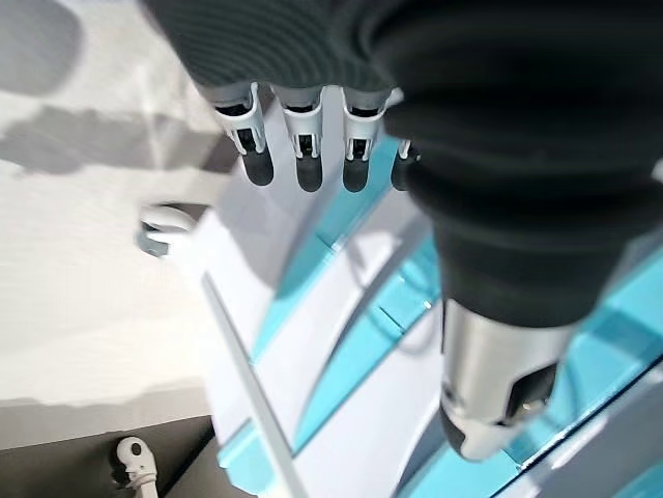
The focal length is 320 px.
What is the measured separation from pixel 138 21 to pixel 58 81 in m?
0.146

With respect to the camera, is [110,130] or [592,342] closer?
[592,342]

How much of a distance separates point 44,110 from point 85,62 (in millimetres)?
95

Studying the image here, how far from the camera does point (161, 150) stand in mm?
582

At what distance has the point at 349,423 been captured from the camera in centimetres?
27.6

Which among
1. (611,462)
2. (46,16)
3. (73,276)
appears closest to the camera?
(611,462)

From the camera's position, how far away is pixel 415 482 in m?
0.227

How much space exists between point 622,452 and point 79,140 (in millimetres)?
725

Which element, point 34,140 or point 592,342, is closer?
point 592,342

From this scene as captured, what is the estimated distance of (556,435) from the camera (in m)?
0.185

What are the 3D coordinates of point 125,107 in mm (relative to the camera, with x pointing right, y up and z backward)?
(-325, 274, -523)

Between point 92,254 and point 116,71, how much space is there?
13.25 inches

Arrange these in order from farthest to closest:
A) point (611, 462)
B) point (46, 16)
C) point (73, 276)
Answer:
1. point (73, 276)
2. point (46, 16)
3. point (611, 462)

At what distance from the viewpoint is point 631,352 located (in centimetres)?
17.3

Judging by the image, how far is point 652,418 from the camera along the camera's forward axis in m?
0.164

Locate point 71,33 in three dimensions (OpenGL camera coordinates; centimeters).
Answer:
(-35.4, 33.8, -44.5)

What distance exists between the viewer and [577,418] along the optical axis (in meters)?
0.180

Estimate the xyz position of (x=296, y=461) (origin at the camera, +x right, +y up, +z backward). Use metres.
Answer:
(-0.027, -0.177, -0.305)

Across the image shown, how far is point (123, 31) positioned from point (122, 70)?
0.166ft

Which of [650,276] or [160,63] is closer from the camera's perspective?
[650,276]

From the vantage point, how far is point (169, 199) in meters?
0.640

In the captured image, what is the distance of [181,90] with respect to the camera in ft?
1.791

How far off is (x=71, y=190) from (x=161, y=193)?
13.7 centimetres
